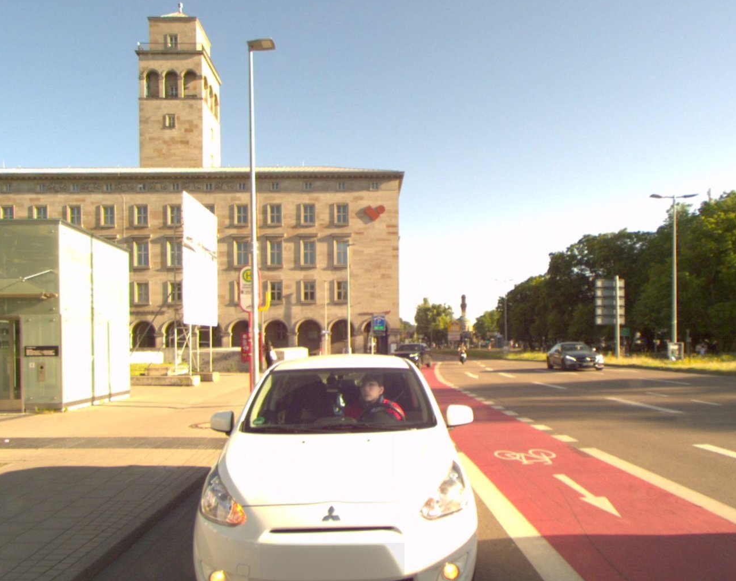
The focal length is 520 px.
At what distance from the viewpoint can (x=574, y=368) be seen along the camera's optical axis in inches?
1065

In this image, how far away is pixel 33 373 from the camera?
37.2 feet

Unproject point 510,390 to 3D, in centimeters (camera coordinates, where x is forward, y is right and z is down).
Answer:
(1672, 470, 332)

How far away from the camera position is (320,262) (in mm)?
56723

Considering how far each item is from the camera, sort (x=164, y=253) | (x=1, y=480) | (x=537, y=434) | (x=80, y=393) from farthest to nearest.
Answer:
(x=164, y=253) → (x=80, y=393) → (x=537, y=434) → (x=1, y=480)

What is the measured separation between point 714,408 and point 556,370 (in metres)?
14.9

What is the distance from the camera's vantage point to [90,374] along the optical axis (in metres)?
12.6

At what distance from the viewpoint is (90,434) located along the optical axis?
907 cm

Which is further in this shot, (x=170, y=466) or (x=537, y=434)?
(x=537, y=434)

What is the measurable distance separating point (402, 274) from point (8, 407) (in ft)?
152

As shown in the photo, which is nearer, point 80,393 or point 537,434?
point 537,434

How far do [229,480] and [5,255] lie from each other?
36.7 ft

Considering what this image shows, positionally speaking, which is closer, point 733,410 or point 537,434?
point 537,434

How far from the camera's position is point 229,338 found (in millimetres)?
55876

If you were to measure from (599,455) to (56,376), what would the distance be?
10946 mm

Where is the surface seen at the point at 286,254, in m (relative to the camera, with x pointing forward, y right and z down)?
(56.80, -8.66, -3.60)

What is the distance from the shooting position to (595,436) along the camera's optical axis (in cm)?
853

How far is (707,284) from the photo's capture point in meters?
59.1

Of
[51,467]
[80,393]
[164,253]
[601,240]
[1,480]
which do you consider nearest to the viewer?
[1,480]

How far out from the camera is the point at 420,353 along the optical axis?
1294 inches

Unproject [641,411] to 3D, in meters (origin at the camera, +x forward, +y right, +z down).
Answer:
(11.09, 6.02, 2.69)

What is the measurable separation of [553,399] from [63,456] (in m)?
11.6

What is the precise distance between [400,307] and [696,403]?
44.3 meters
